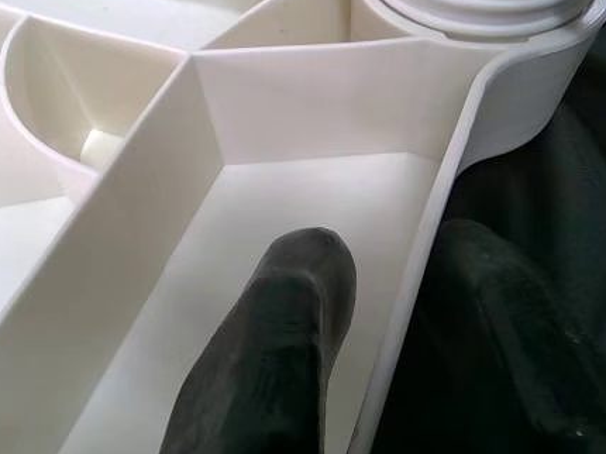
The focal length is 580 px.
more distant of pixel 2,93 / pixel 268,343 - Pixel 2,93
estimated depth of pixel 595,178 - 13 cm
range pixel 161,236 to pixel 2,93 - 5 cm
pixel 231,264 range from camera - 14 cm
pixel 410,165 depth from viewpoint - 14 cm
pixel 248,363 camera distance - 6 cm
